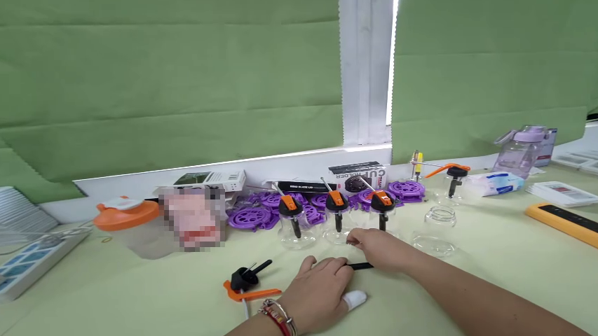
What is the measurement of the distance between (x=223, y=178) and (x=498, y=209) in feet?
2.15

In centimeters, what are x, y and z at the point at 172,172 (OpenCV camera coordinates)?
(-31.2, 2.1, 62.2)

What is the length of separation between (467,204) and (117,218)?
73.1 cm

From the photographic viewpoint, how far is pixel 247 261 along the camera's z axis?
42.7cm

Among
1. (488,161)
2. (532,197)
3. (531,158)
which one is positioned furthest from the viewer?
(488,161)

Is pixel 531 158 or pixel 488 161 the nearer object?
pixel 531 158

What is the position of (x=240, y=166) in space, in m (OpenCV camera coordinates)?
(-0.148, -0.001, 0.618)

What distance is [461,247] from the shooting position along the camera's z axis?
0.35 metres

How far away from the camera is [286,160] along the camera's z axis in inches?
25.15

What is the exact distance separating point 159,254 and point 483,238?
2.096ft

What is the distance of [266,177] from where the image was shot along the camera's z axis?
25.54 inches

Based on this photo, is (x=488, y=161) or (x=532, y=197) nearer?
(x=532, y=197)

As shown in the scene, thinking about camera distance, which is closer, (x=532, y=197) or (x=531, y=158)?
(x=532, y=197)

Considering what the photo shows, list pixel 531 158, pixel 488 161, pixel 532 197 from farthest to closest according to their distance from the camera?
pixel 488 161
pixel 531 158
pixel 532 197

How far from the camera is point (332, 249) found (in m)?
0.41

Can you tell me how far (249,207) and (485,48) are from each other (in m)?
0.80

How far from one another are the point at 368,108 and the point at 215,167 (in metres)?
0.46

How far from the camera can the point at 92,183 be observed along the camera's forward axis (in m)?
0.65

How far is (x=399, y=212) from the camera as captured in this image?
1.722ft

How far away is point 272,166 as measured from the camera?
642 mm

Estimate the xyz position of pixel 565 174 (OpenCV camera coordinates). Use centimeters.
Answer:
(82.9, 2.1, 58.3)

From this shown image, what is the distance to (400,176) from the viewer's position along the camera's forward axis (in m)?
0.66

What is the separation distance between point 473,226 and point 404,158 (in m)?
0.32
